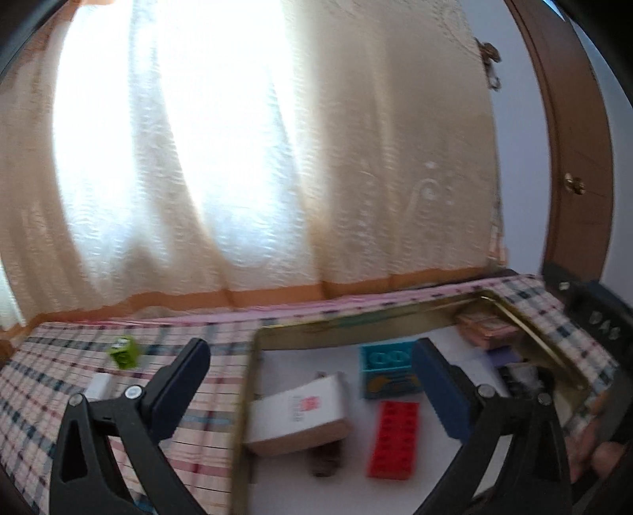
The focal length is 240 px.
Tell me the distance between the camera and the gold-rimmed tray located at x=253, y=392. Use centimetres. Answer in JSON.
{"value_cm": 19.0}
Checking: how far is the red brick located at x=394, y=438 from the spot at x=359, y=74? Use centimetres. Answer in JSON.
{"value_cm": 37.2}
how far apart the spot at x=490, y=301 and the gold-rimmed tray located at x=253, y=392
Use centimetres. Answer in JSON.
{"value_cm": 28.3}
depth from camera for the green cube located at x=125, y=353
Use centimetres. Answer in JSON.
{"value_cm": 23.6}
